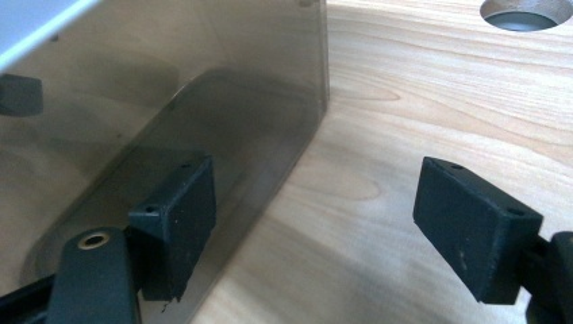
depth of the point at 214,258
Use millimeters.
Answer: 146
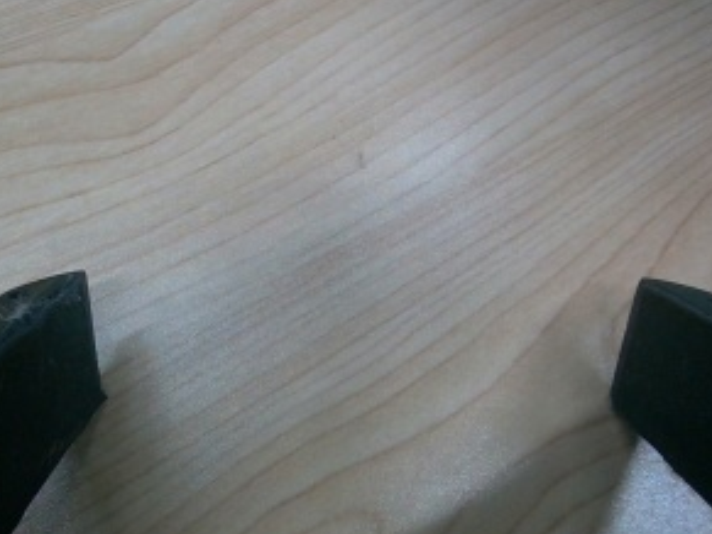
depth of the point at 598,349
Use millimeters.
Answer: 104
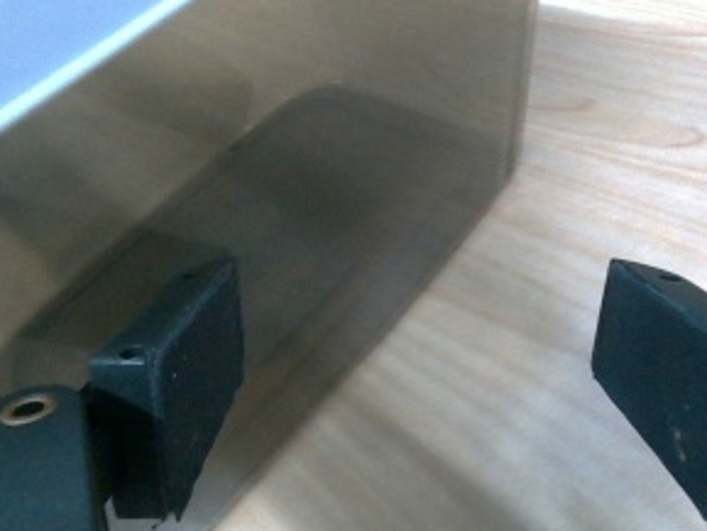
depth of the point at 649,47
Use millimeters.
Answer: 218
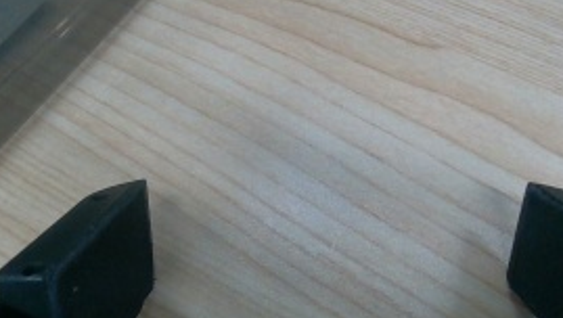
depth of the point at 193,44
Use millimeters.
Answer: 136
